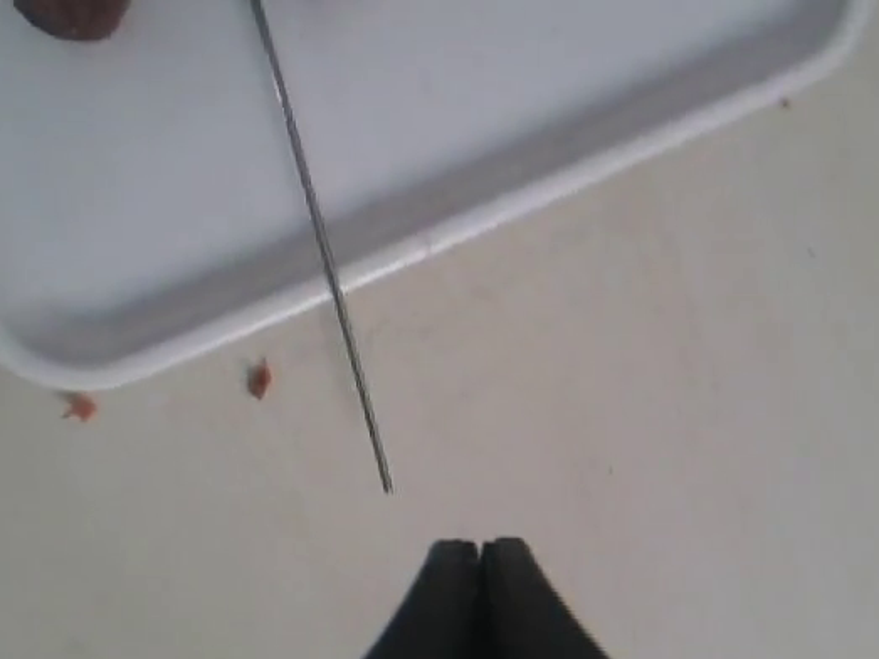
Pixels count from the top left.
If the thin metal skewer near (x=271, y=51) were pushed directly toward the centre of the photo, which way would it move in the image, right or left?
right
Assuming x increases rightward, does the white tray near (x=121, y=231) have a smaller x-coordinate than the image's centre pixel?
yes
